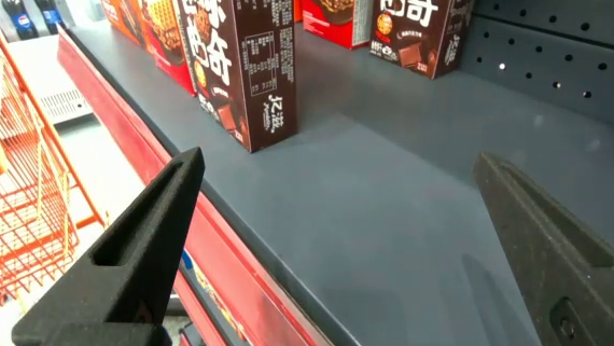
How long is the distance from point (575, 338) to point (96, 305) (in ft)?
0.324

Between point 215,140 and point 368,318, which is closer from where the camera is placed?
point 368,318

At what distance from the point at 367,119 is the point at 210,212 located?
159 mm

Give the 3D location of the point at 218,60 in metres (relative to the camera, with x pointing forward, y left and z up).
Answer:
(0.242, 0.061, 0.077)

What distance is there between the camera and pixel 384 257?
0.203 meters

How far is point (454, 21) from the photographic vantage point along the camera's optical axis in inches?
13.25

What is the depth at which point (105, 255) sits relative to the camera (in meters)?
0.079

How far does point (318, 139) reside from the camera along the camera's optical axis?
0.938 feet

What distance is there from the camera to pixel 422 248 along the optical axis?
0.206 meters

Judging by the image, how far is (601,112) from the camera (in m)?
0.299

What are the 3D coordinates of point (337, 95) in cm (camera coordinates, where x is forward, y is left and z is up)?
(33.8, -3.0, 7.5)

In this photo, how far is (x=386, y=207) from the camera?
0.755 feet

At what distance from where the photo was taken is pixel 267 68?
0.759ft

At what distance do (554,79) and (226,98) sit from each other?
297mm

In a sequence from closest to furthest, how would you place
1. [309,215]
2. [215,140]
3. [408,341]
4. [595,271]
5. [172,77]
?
[595,271], [408,341], [309,215], [215,140], [172,77]

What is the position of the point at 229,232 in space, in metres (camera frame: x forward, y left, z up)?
(0.211, 0.046, -0.035)

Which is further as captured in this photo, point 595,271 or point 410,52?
point 410,52

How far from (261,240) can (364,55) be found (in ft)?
0.936

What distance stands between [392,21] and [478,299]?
297mm

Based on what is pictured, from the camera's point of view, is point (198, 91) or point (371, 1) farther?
point (371, 1)

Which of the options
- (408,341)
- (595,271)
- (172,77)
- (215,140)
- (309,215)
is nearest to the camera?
(595,271)

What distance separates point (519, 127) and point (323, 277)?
219 millimetres

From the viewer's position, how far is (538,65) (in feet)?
1.056
